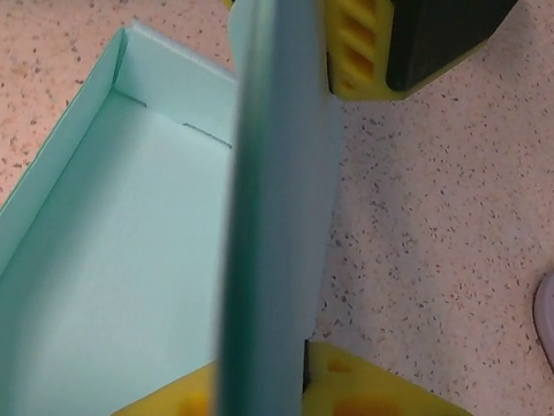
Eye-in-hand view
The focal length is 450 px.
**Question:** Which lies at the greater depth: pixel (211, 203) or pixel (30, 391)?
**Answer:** pixel (211, 203)

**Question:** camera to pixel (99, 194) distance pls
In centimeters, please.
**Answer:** 19.0

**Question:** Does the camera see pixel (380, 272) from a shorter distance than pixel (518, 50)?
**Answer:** Yes.

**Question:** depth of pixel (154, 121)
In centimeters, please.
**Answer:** 21.0

